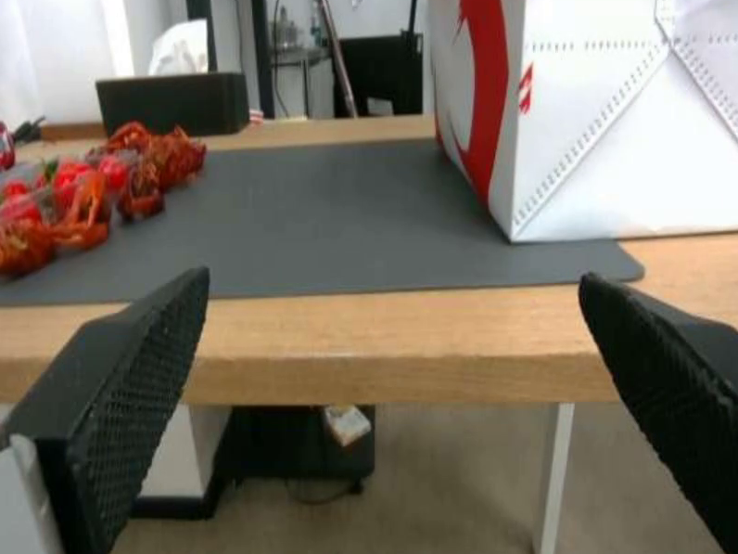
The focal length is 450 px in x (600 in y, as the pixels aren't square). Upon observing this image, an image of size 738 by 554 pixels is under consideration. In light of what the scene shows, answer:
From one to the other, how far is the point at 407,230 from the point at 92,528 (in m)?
0.279

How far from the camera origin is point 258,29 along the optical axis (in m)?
1.375

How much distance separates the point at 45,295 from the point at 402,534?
104.4 centimetres

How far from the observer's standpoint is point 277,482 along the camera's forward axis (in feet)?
4.206

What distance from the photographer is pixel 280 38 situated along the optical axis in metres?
1.996

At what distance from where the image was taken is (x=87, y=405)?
0.235ft

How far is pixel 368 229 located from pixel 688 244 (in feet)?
0.698

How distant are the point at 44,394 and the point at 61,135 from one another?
94.0cm

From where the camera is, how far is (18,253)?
0.964 ft

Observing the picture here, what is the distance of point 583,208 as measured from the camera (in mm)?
298

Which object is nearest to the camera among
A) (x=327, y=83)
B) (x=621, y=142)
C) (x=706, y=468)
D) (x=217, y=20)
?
(x=706, y=468)

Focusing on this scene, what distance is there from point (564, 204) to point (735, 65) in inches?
4.65

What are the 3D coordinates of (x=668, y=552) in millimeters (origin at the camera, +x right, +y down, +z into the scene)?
(705, 487, 1086)

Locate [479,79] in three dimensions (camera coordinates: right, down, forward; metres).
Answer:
(0.082, -0.110, 0.333)

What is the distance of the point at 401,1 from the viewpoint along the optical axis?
2.707 metres

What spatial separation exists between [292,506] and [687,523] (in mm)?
1004

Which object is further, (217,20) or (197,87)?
(217,20)

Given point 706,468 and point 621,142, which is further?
point 621,142

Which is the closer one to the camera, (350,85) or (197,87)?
(197,87)

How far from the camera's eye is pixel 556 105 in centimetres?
27.9

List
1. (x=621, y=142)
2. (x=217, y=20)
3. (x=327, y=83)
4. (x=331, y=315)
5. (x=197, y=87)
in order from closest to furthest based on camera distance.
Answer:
1. (x=331, y=315)
2. (x=621, y=142)
3. (x=197, y=87)
4. (x=217, y=20)
5. (x=327, y=83)

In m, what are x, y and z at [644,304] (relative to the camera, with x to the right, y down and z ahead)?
(0.058, 0.004, 0.095)

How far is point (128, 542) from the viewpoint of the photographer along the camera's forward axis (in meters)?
1.126
